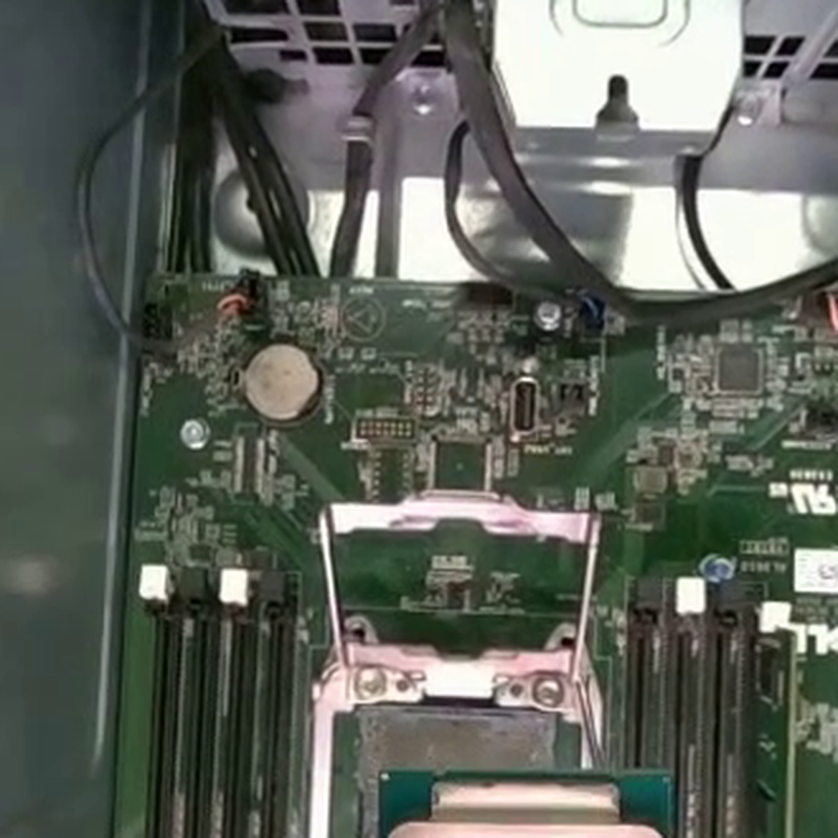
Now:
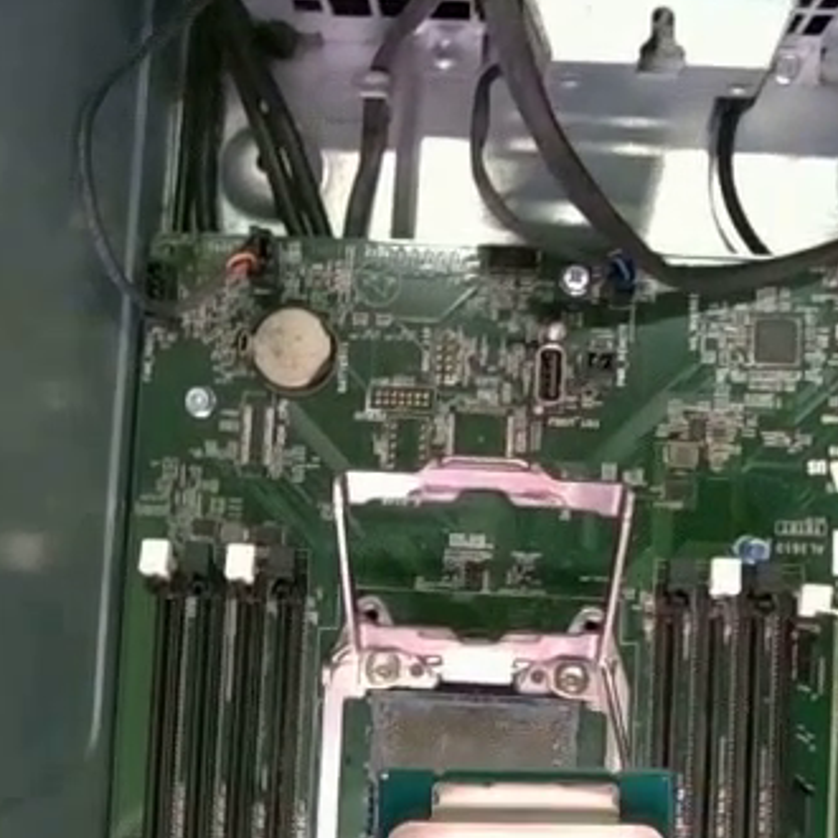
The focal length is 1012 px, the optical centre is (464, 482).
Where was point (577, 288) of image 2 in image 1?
[550, 322]
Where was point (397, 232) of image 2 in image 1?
[380, 268]
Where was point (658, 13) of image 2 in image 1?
[614, 81]
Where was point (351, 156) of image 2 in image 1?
[336, 196]
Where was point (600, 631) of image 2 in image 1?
[574, 646]
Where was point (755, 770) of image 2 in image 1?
[722, 777]
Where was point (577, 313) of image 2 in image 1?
[551, 346]
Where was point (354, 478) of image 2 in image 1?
[338, 510]
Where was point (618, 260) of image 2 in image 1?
[586, 298]
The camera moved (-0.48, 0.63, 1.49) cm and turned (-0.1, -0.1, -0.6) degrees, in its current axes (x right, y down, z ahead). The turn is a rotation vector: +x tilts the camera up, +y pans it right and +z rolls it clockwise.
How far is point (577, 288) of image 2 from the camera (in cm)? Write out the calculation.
In image 1: (550, 322)
Lens distortion: small
With the camera's turn undone = (550, 322) rotated by (0.1, 0.1, 0.6) degrees = (553, 321)
Shift in y = 321 − 288 = 33 px
Pixels from centre = 321 − 482 = -161 px
Depth = (focal length × move down − pixels from centre × move ahead) ÷ shift = (1012 × 0.63 − (-161) × 1.49) ÷ 33 = (637.56 − (-239.89)) ÷ 33 = 877.45 ÷ 33 = 26.6 cm
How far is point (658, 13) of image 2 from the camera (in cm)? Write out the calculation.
In image 1: (614, 81)
Lens distortion: small
With the camera's turn undone = (614, 81) rotated by (0.1, 0.1, 0.6) degrees = (620, 80)
Shift in y = 80 − 13 = 67 px
Pixels from centre = 80 − 482 = -402 px
Depth = (focal length × move down − pixels from centre × move ahead) ÷ shift = (1012 × 0.63 − (-402) × 1.49) ÷ 67 = (637.56 − (-598.98)) ÷ 67 = 1236.54 ÷ 67 = 18.5 cm
